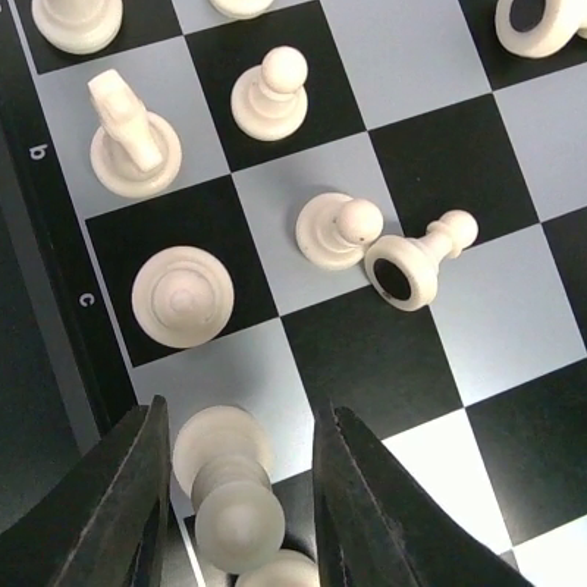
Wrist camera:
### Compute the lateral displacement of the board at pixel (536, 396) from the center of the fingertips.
6.4 cm to the right

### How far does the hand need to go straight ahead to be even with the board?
2.6 cm

